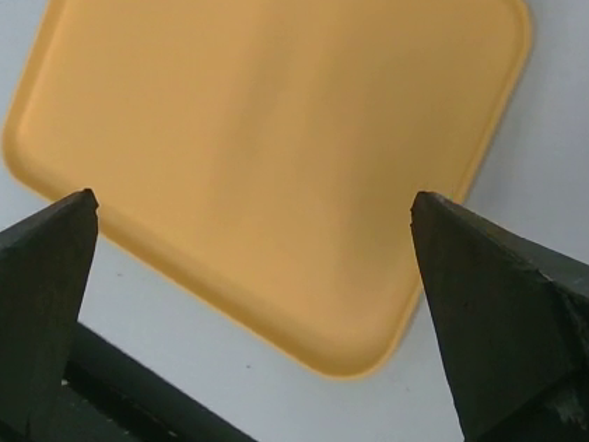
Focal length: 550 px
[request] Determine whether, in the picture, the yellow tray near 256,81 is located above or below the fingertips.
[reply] In the picture, the yellow tray near 256,81 is above the fingertips.
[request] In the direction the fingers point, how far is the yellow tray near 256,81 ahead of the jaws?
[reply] 15.4 centimeters from the fingertips.
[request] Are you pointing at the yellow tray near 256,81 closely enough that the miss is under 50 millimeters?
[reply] nope
